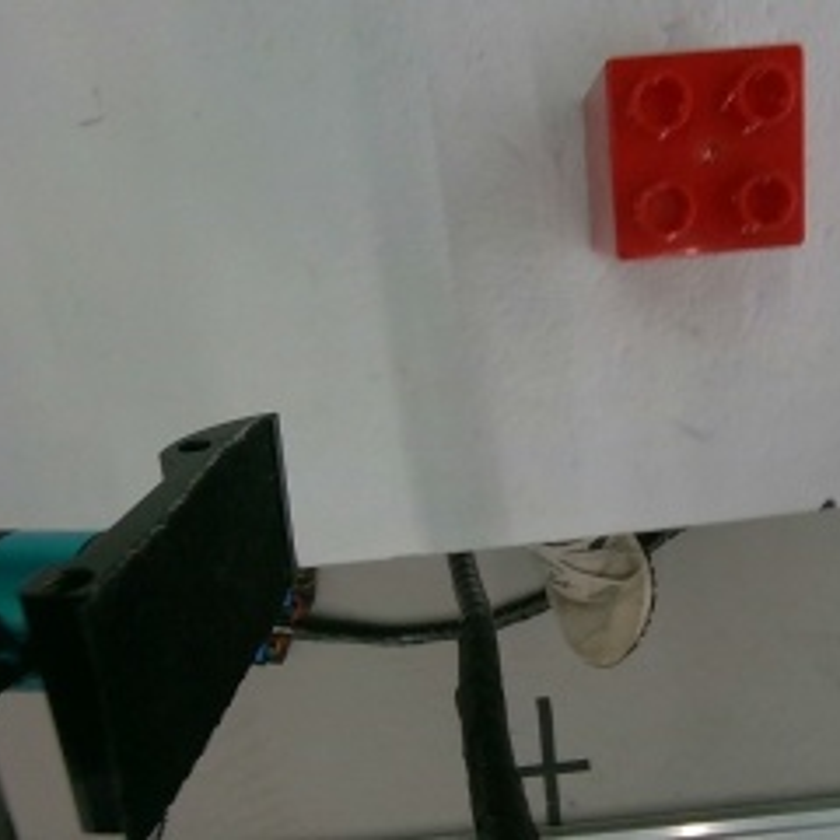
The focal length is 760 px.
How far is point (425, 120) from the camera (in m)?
0.158
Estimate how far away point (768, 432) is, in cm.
17.8
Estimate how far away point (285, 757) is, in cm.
83.0
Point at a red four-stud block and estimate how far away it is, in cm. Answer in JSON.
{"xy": [701, 148], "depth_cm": 12.2}
